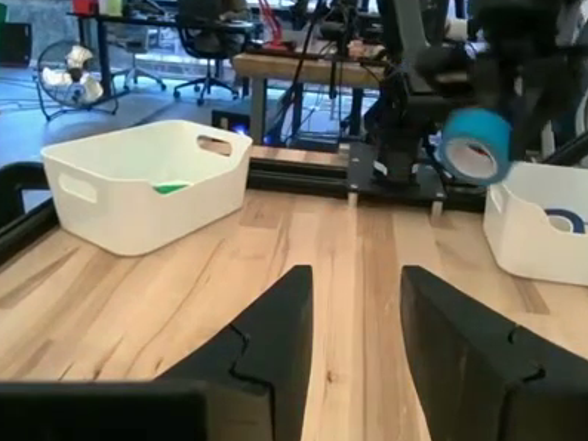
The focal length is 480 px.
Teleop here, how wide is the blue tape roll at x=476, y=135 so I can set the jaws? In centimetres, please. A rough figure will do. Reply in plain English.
Somewhere near 5 cm.
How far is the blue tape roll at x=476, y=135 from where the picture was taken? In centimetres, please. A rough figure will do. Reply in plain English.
I'd say 37 cm.
